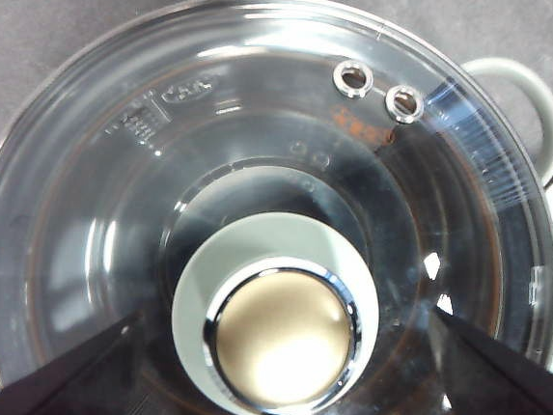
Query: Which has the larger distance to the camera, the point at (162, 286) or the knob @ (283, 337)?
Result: point at (162, 286)
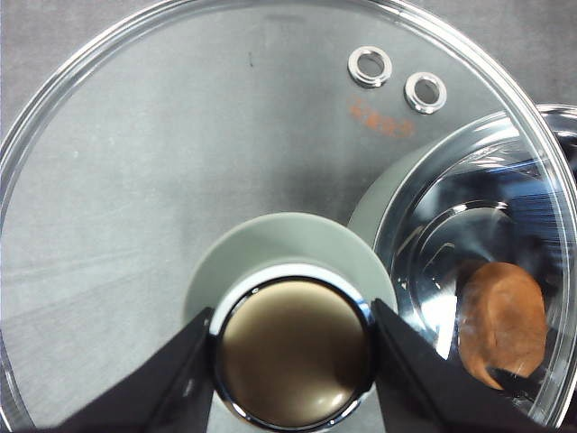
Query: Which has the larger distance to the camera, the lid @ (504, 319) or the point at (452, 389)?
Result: lid @ (504, 319)
